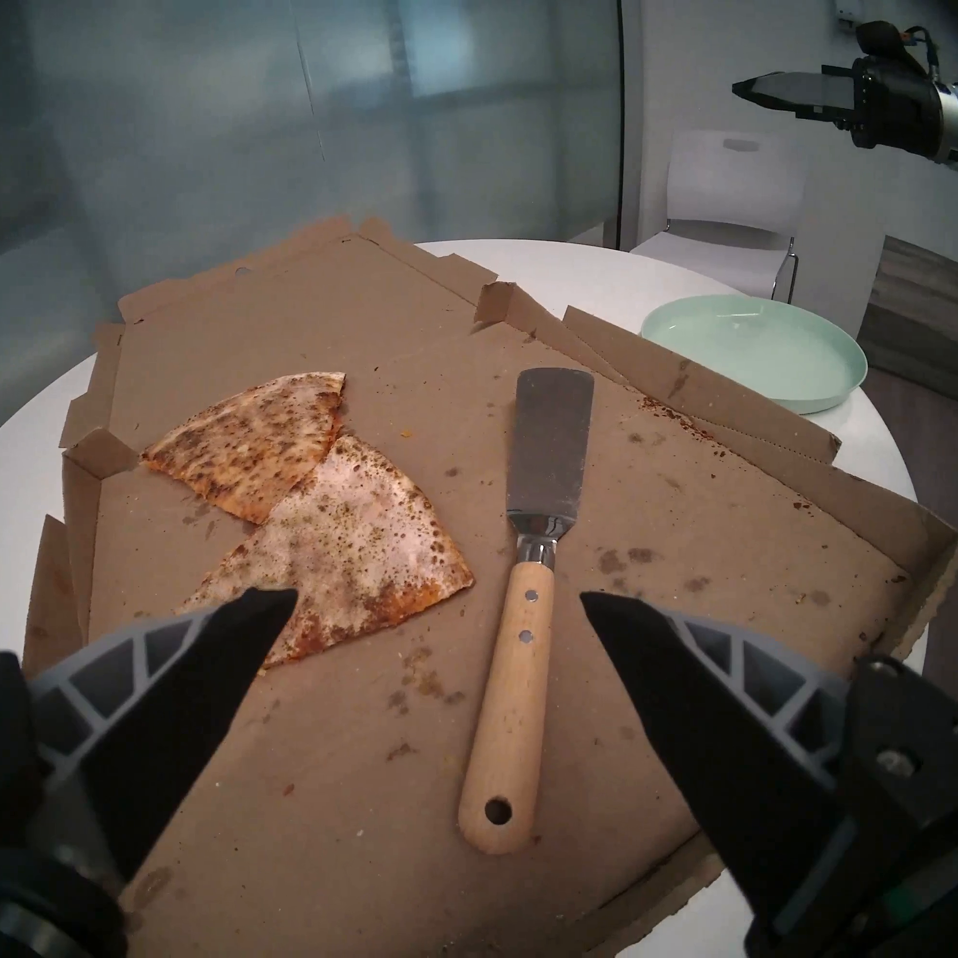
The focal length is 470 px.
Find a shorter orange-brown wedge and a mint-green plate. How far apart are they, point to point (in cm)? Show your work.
Shorter orange-brown wedge: pixel (254, 454), depth: about 34.9 cm
Mint-green plate: pixel (828, 391), depth: about 32.8 cm
Offset in the image plane: about 44.6 cm
Depth offset = 34.9 - 32.8 = 2.1 cm
Distance = sqrt(offset in the image plane^2 + depth offset^2) = sqrt(44.6^2 + 2.1^2) = 44.6 cm
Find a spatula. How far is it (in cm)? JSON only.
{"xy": [551, 441], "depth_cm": 31.2}
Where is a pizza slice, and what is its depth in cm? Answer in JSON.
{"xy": [359, 550], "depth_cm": 25.7}
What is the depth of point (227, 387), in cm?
46.2
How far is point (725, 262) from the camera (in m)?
1.360
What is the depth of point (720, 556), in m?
0.240
